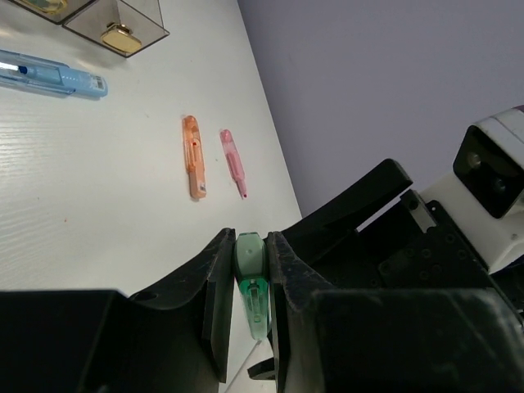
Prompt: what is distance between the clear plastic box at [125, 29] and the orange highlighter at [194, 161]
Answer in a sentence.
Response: The direct distance between the clear plastic box at [125, 29] and the orange highlighter at [194, 161] works out to 168 millimetres.

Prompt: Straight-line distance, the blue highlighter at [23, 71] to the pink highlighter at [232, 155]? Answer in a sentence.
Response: The blue highlighter at [23, 71] and the pink highlighter at [232, 155] are 311 millimetres apart.

